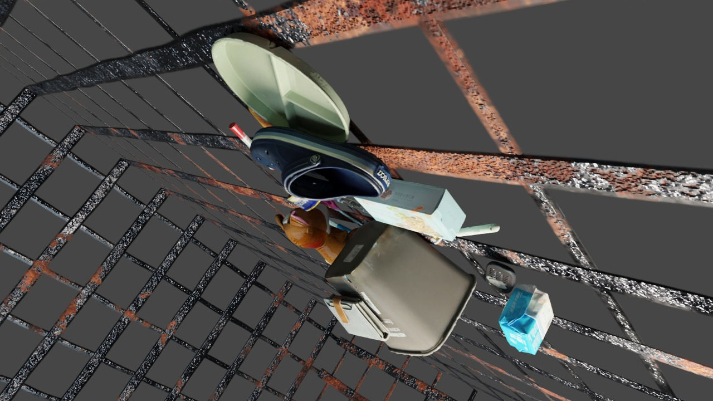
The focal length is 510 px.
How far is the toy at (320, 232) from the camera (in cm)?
116.4
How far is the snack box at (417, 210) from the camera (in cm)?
81.2
